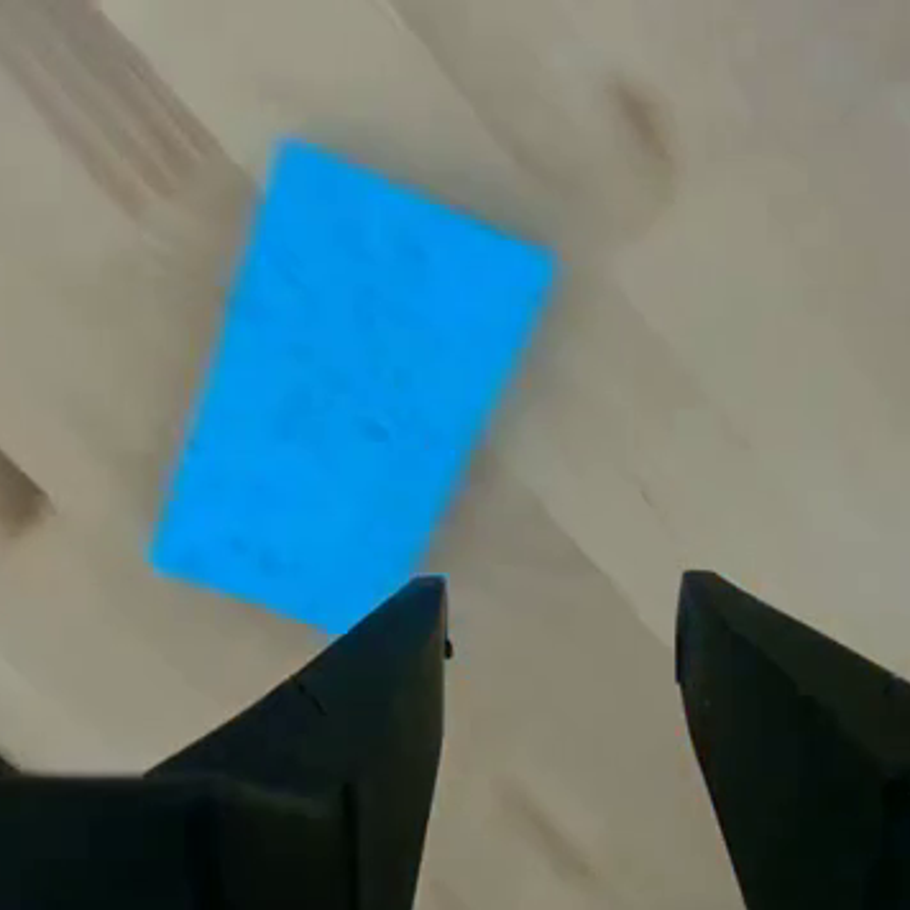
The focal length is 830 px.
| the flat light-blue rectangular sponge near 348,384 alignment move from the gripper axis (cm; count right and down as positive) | (-3.7, -1.0) |
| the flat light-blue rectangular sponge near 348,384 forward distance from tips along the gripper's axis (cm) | 7.4 |
